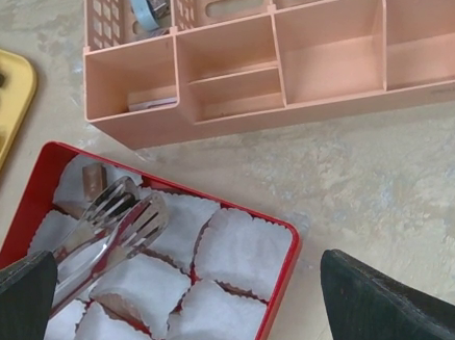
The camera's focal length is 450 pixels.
Input: Please estimate how far the box at column 55, row 155 lies ahead of the gripper tips along its pointing axis. Tell me briefly.
Output: Approx. 0.233 m.
